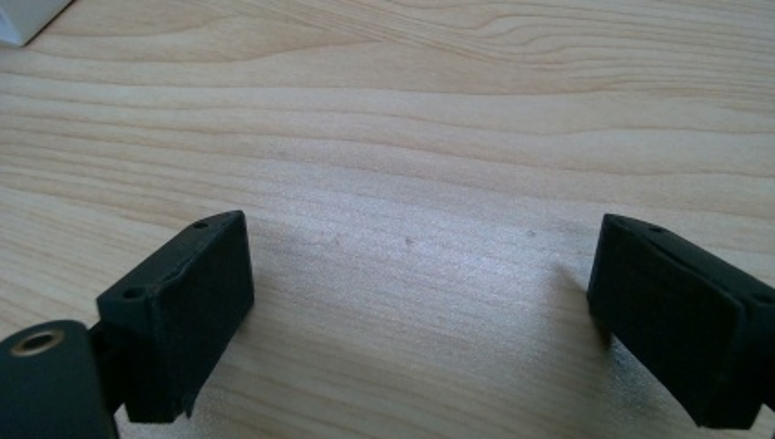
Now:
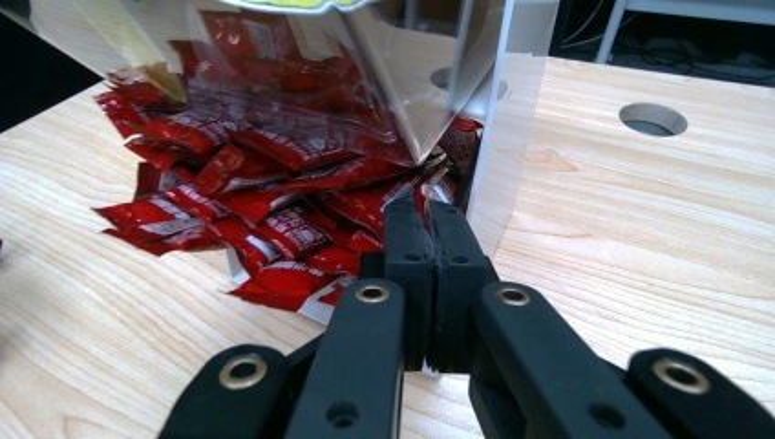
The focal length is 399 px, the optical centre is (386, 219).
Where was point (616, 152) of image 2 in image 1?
out of view
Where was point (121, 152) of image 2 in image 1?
out of view
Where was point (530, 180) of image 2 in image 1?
out of view
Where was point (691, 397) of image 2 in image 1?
on the gripper
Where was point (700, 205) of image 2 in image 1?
out of view
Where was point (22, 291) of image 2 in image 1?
out of view
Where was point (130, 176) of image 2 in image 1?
out of view
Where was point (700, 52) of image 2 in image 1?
out of view
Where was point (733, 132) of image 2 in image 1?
out of view
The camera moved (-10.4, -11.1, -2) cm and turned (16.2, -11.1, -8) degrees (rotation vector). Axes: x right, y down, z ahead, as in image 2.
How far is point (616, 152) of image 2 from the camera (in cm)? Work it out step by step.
In image 1: out of view, so can't triangulate
Depth ~ 29.9 cm
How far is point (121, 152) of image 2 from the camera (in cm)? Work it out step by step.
In image 1: out of view, so can't triangulate
Depth ~ 35.0 cm
